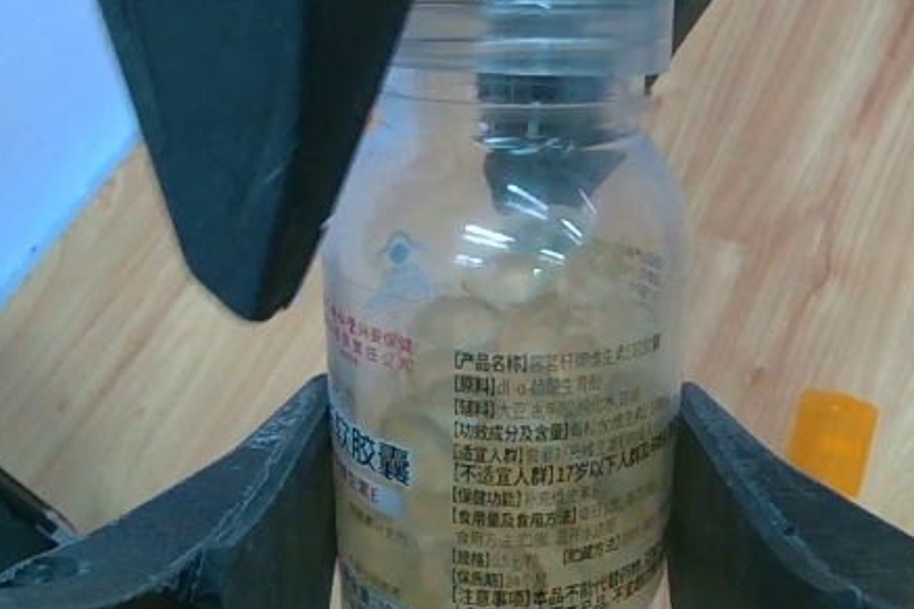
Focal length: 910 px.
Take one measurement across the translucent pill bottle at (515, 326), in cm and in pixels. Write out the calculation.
True size ≈ 4.5 cm
Endpoints: (326, 326), (681, 326)
Size in pixels = 681 − 326 = 355 px
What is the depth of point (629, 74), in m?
0.103
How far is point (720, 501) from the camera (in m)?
0.106
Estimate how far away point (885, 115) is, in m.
0.463
